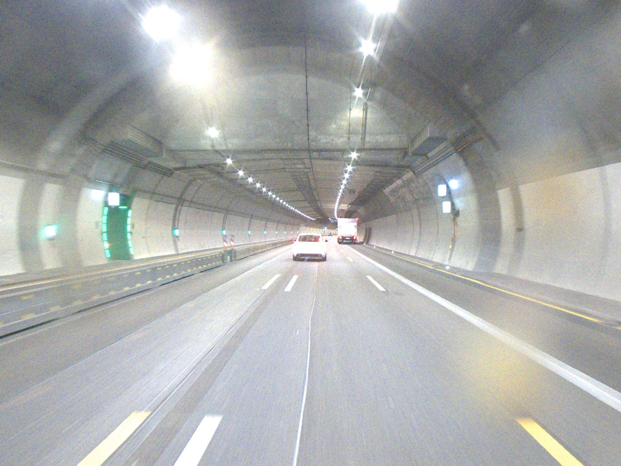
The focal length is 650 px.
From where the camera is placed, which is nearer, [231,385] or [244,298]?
[231,385]

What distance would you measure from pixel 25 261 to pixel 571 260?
56.2 feet

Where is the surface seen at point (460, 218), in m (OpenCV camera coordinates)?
(6.87, -0.64, 29.56)

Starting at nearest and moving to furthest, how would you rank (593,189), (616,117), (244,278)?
(616,117) < (593,189) < (244,278)

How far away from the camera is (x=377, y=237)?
251 feet

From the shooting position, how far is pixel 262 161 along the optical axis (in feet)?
117

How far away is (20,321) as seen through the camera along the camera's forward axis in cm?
977

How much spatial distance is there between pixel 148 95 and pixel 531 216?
48.3 ft

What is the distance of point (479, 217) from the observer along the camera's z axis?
2590cm

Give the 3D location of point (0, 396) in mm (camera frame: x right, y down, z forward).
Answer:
(-2871, 1441, 6154)

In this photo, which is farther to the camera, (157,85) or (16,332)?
(157,85)

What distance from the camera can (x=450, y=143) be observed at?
83.5ft

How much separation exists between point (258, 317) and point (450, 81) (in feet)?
40.7

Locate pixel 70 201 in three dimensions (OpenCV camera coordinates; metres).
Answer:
(-9.18, -1.15, 25.24)

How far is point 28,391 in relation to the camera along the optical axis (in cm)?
642

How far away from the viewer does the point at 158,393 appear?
20.6 ft

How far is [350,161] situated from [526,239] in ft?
49.6

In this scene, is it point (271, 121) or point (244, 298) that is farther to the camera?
point (271, 121)

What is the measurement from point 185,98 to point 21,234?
857cm

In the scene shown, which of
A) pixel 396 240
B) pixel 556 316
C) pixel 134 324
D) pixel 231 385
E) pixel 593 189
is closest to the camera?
pixel 231 385

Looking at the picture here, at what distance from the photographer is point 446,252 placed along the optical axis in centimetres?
3187

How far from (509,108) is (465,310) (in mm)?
8071

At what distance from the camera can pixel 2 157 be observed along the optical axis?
19.7m
